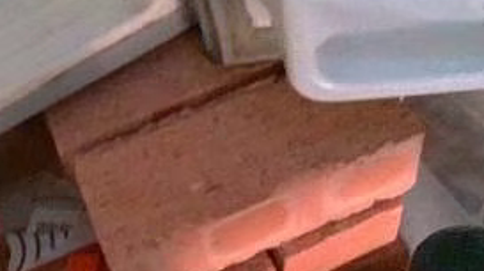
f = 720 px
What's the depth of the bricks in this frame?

Approximately 413 millimetres

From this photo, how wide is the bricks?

Approximately 95 millimetres

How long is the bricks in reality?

Approximately 190 millimetres

